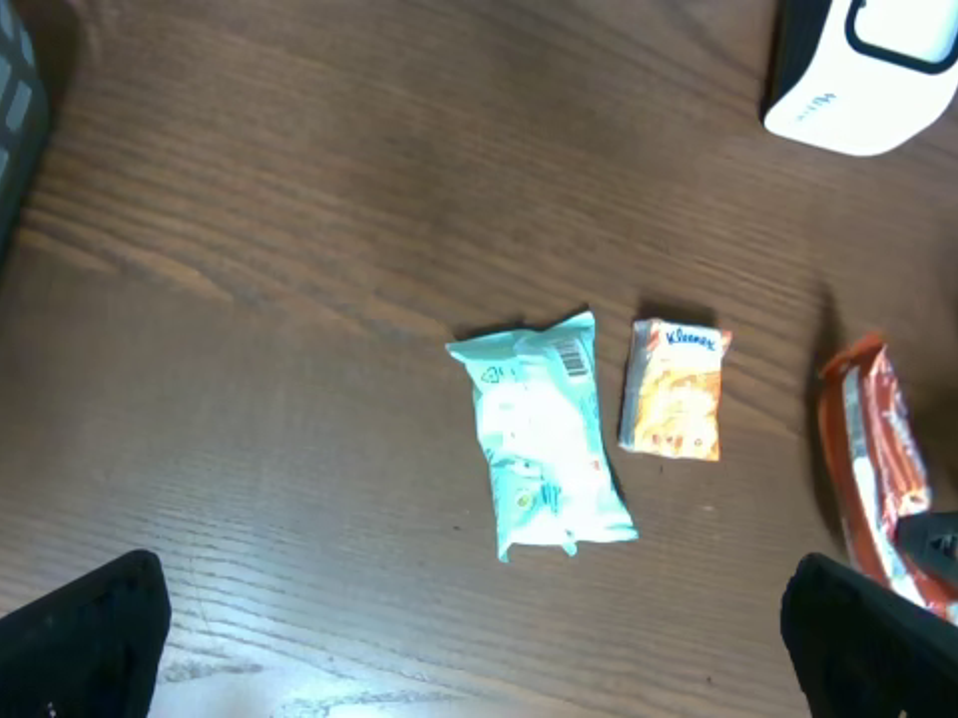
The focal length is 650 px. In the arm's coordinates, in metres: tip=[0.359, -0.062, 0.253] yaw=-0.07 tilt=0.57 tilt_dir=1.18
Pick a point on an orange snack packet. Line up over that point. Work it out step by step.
Orange snack packet: pixel (869, 441)
Spot straight below the gripper: (373, 462)
Offset right in the picture ≈ 0.256 m
Offset up in the picture ≈ 0.014 m
Picture right, in the arm's axes = (cos(yaw), sin(yaw)) = (cos(-0.07), sin(-0.07)) = (0.998, -0.070)
Picture up, in the arm's axes = (-sin(yaw), cos(yaw)) = (0.070, 0.998)
Move = offset right × picture right + offset up × picture up = 0.256 × (0.998, -0.070) + 0.014 × (0.070, 0.998) = (0.256, -0.004) m
New position = tip + move = (0.359, -0.062) + (0.256, -0.004) = (0.615, -0.066) m
Distance to move = √(0.256² + (-0.004)²) = 0.256 m
Already lined up (within 0.02 m)? 0.256 ≥ 0.02, so no
